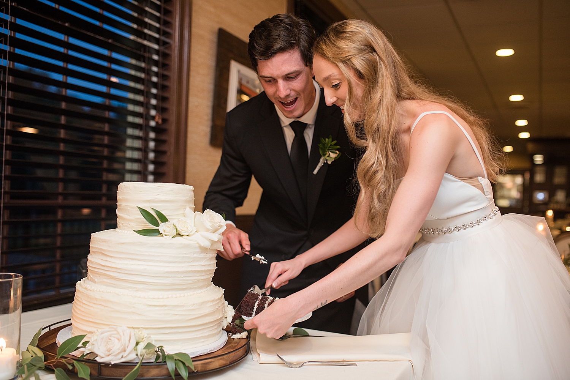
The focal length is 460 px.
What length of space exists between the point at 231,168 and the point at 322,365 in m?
1.34

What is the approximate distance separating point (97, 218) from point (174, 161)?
0.55m

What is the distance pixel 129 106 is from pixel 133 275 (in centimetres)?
163

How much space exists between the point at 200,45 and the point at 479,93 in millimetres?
5174

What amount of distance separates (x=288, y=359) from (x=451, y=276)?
0.57 m

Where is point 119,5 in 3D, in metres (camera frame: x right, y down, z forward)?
(-0.87, -0.97, 2.41)

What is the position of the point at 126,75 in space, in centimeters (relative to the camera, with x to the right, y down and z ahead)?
(-84, -61, 243)

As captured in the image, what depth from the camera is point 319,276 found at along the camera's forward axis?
2.17 metres

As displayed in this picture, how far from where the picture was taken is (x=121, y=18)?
2412 millimetres

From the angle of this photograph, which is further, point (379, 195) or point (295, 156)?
point (295, 156)

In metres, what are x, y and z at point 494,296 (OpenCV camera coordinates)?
(0.61, 0.31, 1.34)

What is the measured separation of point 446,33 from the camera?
4676 millimetres

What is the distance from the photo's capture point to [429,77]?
6.15 m

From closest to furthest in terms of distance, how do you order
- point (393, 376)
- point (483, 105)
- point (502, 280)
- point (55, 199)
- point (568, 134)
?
1. point (393, 376)
2. point (502, 280)
3. point (55, 199)
4. point (483, 105)
5. point (568, 134)

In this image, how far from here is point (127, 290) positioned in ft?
3.58

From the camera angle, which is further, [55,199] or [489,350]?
[55,199]

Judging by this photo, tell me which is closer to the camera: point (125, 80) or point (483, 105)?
point (125, 80)

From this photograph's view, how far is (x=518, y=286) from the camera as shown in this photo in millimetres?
1365

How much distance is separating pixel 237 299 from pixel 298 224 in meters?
0.62

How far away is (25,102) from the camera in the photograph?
6.40ft

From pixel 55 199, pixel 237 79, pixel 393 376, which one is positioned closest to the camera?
pixel 393 376

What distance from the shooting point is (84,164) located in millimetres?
2252

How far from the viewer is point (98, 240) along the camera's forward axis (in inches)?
44.3
